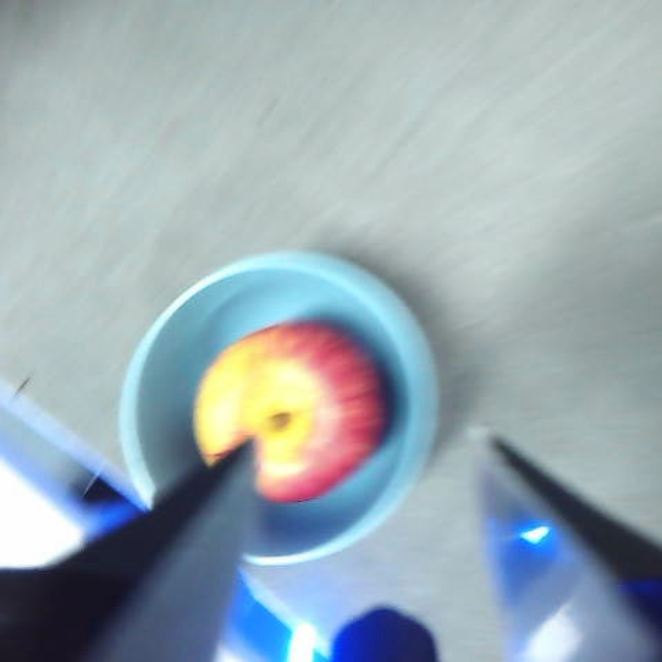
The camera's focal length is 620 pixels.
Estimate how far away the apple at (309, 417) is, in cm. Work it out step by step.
True size ≈ 7.1 cm
Edge pixels: (215, 361), (370, 453)
Size in pixels = sqrt((370 - 215)^2 + (453 - 361)^2) = 180 px
Depth = focal length * true size / size in pixels = 620 * 7.1 / 180 = 24.5 cm
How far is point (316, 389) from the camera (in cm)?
23.7
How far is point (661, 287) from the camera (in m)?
0.30
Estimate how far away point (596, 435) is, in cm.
30.0
